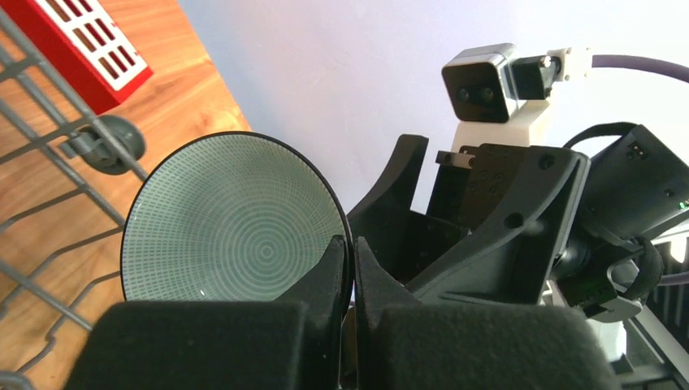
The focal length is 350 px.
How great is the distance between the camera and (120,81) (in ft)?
0.886

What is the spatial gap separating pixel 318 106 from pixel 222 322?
1.835ft

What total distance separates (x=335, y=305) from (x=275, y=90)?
1.726 feet

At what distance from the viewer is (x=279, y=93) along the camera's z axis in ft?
1.825

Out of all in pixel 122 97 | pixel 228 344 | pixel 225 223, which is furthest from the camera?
pixel 122 97

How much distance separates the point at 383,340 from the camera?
1.35 inches

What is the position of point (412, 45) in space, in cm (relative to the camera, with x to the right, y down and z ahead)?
(9.1, -22.6, 51.7)

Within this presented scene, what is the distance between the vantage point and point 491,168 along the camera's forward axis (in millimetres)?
200

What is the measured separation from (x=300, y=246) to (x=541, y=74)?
160 millimetres

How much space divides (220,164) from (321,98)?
41.7cm

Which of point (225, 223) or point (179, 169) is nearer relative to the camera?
point (179, 169)

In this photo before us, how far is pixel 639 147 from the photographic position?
0.205 metres

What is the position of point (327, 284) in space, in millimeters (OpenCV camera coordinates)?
(-6, 22, 90)

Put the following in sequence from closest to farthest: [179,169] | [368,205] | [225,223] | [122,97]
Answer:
1. [179,169]
2. [225,223]
3. [368,205]
4. [122,97]

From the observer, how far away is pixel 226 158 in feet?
0.548

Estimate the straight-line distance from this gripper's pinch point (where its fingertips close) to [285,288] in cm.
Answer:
6.0

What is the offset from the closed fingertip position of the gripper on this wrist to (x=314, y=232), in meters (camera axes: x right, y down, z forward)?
(-0.017, -0.002, 0.025)

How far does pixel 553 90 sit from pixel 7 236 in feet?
1.079

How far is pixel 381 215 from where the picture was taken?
216 millimetres

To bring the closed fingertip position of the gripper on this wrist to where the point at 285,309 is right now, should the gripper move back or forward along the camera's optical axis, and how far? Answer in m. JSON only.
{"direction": "back", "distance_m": 0.115}

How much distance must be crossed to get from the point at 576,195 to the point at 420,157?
0.319 ft

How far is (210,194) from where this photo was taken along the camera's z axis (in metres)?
0.181

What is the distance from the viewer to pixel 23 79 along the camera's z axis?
0.508ft

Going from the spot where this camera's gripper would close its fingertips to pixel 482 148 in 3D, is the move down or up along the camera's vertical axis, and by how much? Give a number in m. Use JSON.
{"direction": "up", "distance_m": 0.049}

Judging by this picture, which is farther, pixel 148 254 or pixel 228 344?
pixel 148 254

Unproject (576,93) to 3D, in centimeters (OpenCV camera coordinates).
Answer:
(35.7, -16.6, 54.9)
